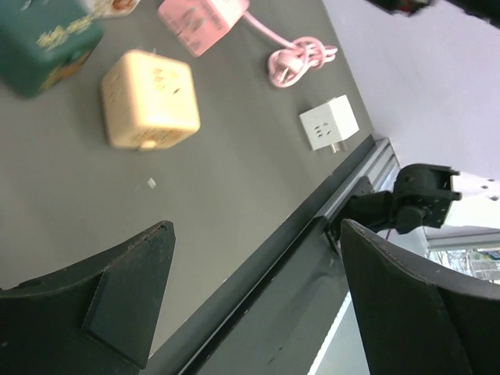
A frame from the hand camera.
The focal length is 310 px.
**Question:** For alignment with the dark green cube, would you move the gripper left or right?
**Answer:** left

**Question:** hmm, the socket at x=330, y=123... left of my hand or right?
**Answer:** right

**Question:** Robot self-check: advance 40 cm in gripper direction; still short of the socket at x=330, y=123?
**Answer:** No.

**Question:** Tell me how much farther the gripper must advance to line up with the dark green cube. Answer in centimetres. Digits only.
**Answer:** 10.0

